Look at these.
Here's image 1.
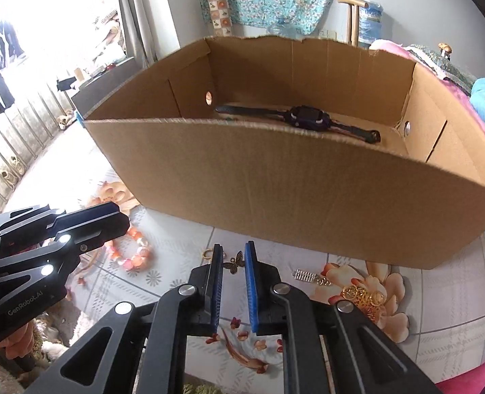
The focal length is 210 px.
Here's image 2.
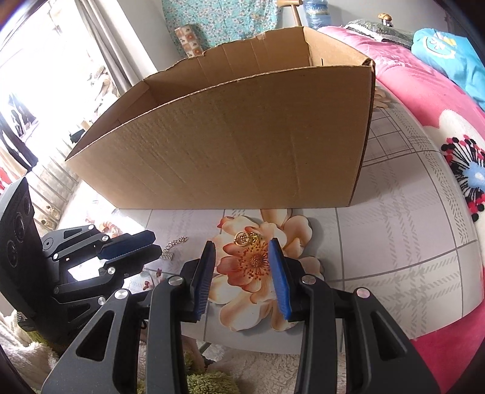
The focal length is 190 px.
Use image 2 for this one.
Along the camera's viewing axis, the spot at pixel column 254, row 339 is 104 mm out.
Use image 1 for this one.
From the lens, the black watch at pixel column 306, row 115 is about 245 mm away.
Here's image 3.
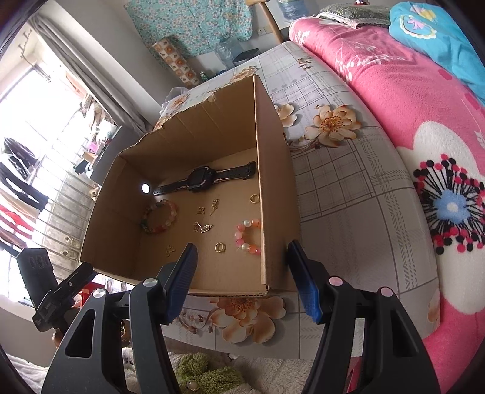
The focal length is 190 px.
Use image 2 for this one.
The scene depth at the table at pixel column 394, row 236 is 102 mm.
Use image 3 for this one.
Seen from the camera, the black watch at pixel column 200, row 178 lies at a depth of 290 mm.
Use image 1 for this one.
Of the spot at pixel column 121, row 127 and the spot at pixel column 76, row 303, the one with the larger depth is the spot at pixel column 76, row 303.
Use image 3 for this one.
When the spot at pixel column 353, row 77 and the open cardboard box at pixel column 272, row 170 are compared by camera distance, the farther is the spot at pixel column 353, row 77.
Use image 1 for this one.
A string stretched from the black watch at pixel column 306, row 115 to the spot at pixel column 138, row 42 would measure 1836 mm.
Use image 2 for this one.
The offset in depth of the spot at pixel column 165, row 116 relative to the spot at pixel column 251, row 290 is -42 mm.
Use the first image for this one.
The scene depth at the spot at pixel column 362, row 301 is 129 mm.
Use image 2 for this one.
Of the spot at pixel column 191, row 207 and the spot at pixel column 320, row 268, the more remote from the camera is the spot at pixel column 191, row 207.
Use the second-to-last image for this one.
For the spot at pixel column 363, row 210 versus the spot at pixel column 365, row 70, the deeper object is the spot at pixel column 363, row 210.
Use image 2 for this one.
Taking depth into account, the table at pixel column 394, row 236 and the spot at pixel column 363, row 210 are 34 mm apart.
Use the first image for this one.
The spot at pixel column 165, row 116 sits 217 mm from the camera.
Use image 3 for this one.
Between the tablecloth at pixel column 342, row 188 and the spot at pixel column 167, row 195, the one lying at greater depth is the spot at pixel column 167, row 195.
